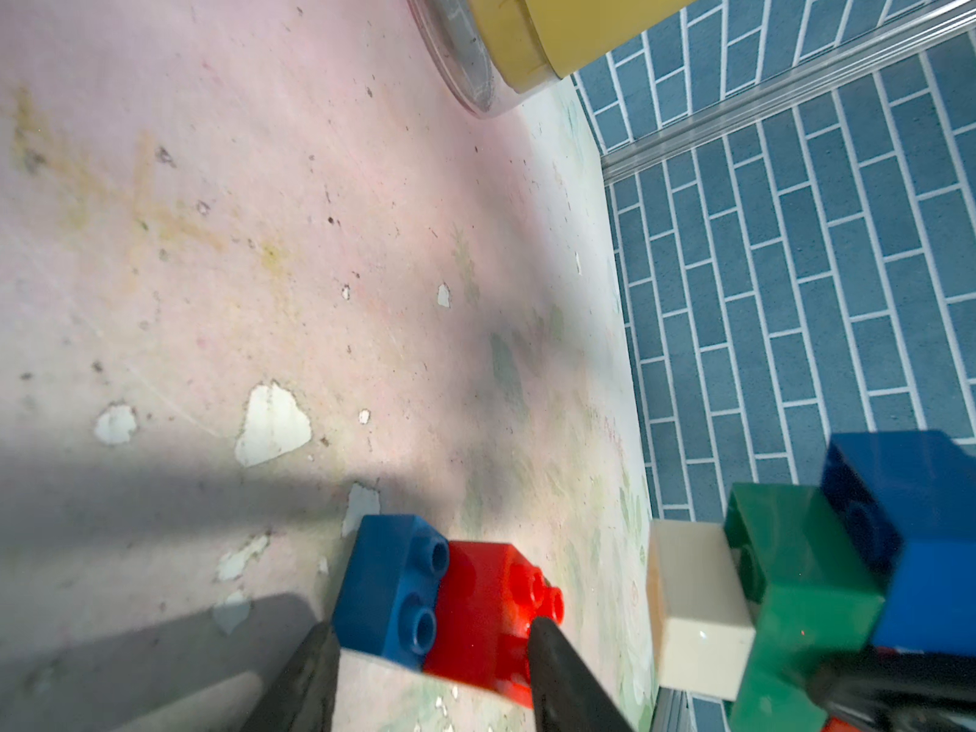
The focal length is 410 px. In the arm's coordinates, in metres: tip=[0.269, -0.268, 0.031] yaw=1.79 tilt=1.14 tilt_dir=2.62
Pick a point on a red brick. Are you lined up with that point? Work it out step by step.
Red brick: at (483, 613)
Where the gripper would land if lowered straight down: (430, 624)
Offset right in the image ≈ 0.008 m
Offset up in the image ≈ 0.002 m
Image right, in the arm's axes = (cos(yaw), sin(yaw)) = (cos(1.79), sin(1.79)) = (-0.217, 0.976)
Image up, in the arm's axes = (-sin(yaw), cos(yaw)) = (-0.976, -0.217)
Move = offset right × image right + offset up × image up = 0.008 × (-0.217, 0.976) + 0.002 × (-0.976, -0.217) = (-0.004, 0.007) m
Goal = tip + move = (0.269, -0.268) + (-0.004, 0.007) = (0.265, -0.261) m
Distance to move = √((-0.004)² + 0.007²) = 0.008 m
Lined up (within 0.02 m)? 0.008 < 0.02, so yes
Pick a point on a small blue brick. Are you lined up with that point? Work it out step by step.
Small blue brick: at (391, 589)
Where the gripper would land if lowered straight down: (430, 624)
Offset right in the image ≈ -0.007 m
Offset up in the image ≈ 0.008 m
Image right, in the arm's axes = (cos(yaw), sin(yaw)) = (cos(1.79), sin(1.79)) = (-0.217, 0.976)
Image up, in the arm's axes = (-sin(yaw), cos(yaw)) = (-0.976, -0.217)
Move = offset right × image right + offset up × image up = -0.007 × (-0.217, 0.976) + 0.008 × (-0.976, -0.217) = (-0.006, -0.009) m
Goal = tip + move = (0.269, -0.268) + (-0.006, -0.009) = (0.263, -0.277) m
Distance to move = √((-0.006)² + (-0.009)²) = 0.011 m
Lined up (within 0.02 m)? 0.011 < 0.02, so yes
